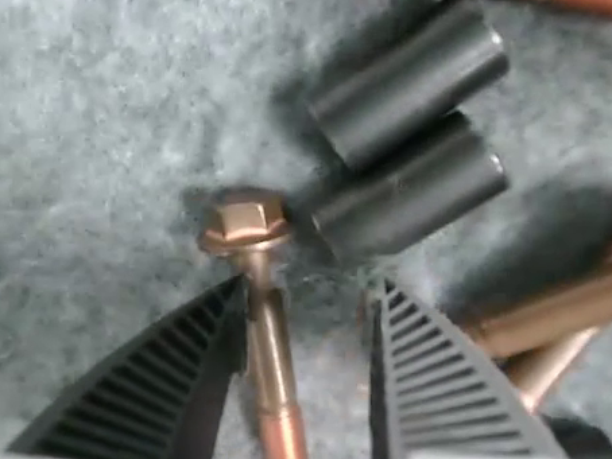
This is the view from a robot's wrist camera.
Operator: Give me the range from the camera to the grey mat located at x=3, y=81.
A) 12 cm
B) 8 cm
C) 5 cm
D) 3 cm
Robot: A
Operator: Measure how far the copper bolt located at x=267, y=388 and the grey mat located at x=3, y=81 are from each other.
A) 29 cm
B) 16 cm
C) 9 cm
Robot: C
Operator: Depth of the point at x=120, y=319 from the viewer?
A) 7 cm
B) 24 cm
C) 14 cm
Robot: C
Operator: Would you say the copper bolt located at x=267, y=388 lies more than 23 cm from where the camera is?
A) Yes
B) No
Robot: B
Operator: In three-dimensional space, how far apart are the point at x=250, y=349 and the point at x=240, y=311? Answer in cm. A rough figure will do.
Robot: 1 cm
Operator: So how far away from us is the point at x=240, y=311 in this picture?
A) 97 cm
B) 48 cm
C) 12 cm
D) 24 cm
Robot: C
